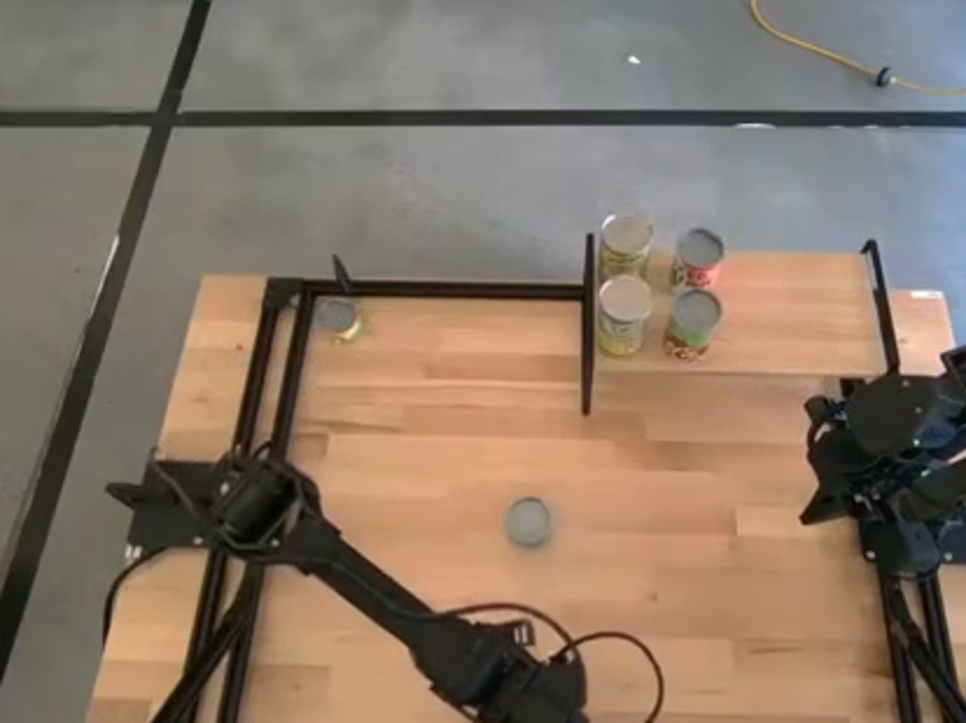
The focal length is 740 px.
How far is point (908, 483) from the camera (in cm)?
66.2
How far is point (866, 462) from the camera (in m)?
0.641
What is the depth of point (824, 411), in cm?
71.8
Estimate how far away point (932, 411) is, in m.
0.563
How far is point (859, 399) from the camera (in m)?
0.598
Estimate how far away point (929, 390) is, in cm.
55.4
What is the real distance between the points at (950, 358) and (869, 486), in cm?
12.2
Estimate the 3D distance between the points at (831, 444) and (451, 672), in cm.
39.3
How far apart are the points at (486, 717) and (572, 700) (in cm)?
13.0
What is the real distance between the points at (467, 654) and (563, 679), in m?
0.170
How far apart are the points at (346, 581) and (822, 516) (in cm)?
45.3
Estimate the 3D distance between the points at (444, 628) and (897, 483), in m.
0.427
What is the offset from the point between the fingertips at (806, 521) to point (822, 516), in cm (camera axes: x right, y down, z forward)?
0.6, -0.9, -2.9
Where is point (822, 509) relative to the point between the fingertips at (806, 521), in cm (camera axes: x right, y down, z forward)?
0.6, -1.6, -2.9
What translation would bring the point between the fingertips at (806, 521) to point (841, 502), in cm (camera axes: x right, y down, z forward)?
1.2, -2.7, -6.4
